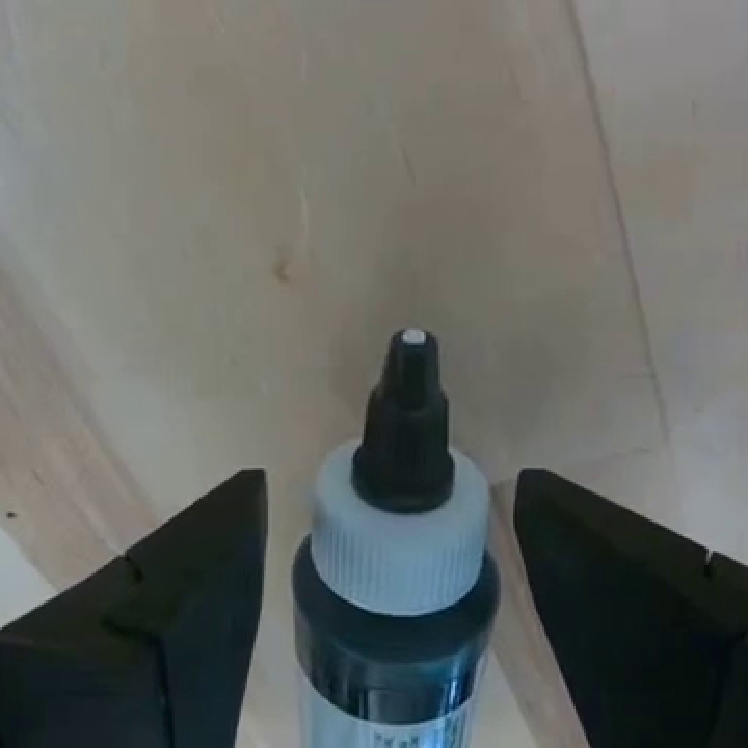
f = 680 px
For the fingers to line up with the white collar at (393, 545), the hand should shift 0.2 centimetres left.
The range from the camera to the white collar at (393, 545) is 8.7 centimetres.
